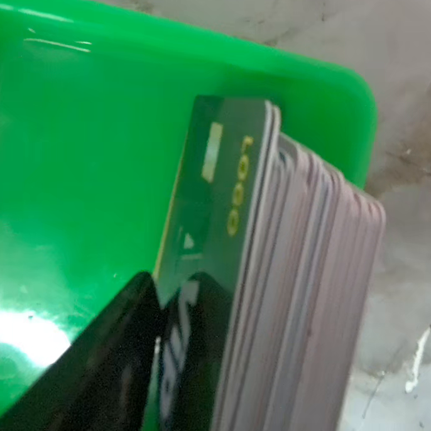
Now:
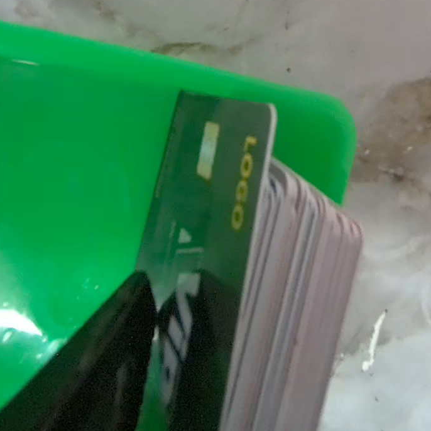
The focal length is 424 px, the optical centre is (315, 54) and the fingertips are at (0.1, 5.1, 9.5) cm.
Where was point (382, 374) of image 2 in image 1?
[428, 397]
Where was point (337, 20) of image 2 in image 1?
[376, 12]
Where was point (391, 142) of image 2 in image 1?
out of view
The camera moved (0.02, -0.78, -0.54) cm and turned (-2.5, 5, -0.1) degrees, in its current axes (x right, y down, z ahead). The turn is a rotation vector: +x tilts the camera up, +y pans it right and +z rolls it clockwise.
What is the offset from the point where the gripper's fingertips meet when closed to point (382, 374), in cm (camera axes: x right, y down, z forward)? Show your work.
Match in image 1: (428, 397)
Lens distortion: small
Corrected for the turn = (428, 397) rotated by (2.5, -5, 0.1) degrees = (386, 362)
Parallax in y = 362 - 374 = -12 px
Pixels from centre = 362 - 54 = 308 px
Depth = (focal length * move down - pixels from centre * move ahead) / parallax = (424 * (-0.78) - 308 * (-0.54)) / (-12) = (-330.72 - (-166.32)) / (-12) = -164.4 / (-12) = 13.7 cm
Right of the camera: about 2.2 cm
Down from the camera: about 9.7 cm
From the fingertips = (right, down, depth) - fingertips = (2.2, 9.7, 13.7) - (0.1, 5.1, 9.5) = (2.1, 4.6, 4.2) cm
Is that point where the fingertips would close? no
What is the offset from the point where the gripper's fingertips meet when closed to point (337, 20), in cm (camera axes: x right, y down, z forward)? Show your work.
Match in image 1: (376, 12)
Lens distortion: small
Corrected for the turn = (376, 12) rotated by (2.5, -5, 0.1) degrees = (339, -6)
Parallax in y = -6 - 20 = -26 px
Pixels from centre = -6 - 54 = -60 px
Depth = (focal length * move down - pixels from centre * move ahead) / parallax = (424 * (-0.78) - (-60) * (-0.54)) / (-26) = (-330.72 - 32.4) / (-26) = -363.12 / (-26) = 14.0 cm
Right of the camera = (x - centre x) * depth / focal length = (337 - 315) * 14.0 / 424 = 0.7 cm
Down from the camera = (y - centre y) * depth / focal length = (20 - 54) * 14.0 / 424 = -1.1 cm
From the fingertips = (right, down, depth) - fingertips = (0.7, -1.1, 14.0) - (0.1, 5.1, 9.5) = (0.6, -6.2, 4.5) cm
Is that point where the fingertips would close? no
